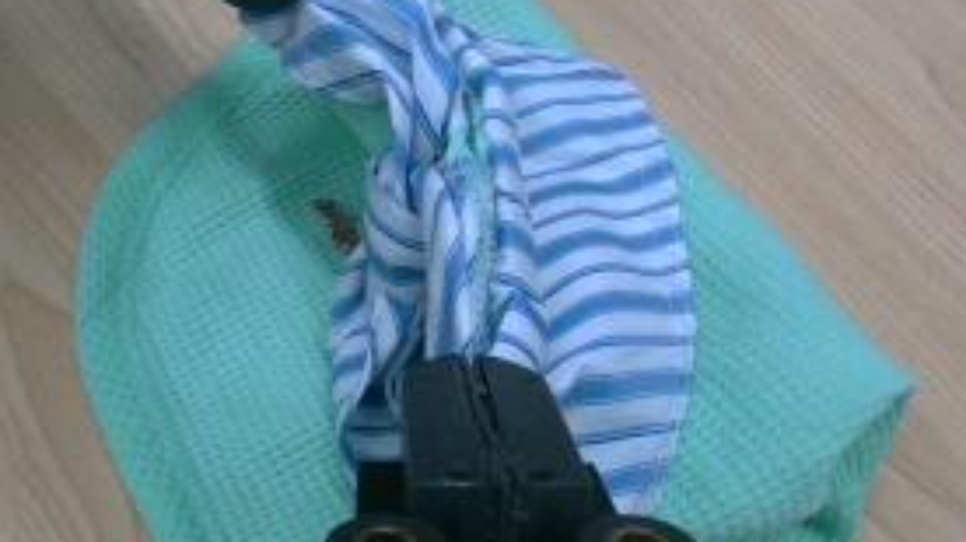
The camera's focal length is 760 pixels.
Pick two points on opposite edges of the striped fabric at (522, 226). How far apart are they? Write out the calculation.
Real size ≈ 6.9 cm
Edge pixels: (344, 266), (672, 193)
Size in the image = √((672 − 344)² + (266 − 193)²) = 336 px
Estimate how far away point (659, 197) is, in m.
0.142
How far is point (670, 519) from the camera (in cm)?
12.1
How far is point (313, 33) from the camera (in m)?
0.136
